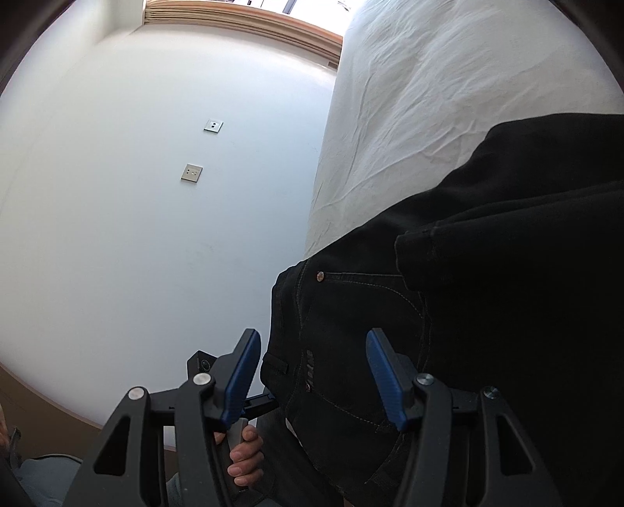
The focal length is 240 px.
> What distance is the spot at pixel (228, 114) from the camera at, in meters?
About 0.994 m.
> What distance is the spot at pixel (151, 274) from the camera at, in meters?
About 0.805 m.
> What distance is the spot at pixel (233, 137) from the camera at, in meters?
About 0.993 m.
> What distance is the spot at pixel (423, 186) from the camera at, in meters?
About 0.152 m.
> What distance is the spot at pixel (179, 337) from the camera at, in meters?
About 0.824 m.
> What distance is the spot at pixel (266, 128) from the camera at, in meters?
About 1.067 m.
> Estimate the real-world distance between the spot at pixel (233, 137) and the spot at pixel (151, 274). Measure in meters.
About 0.742 m.
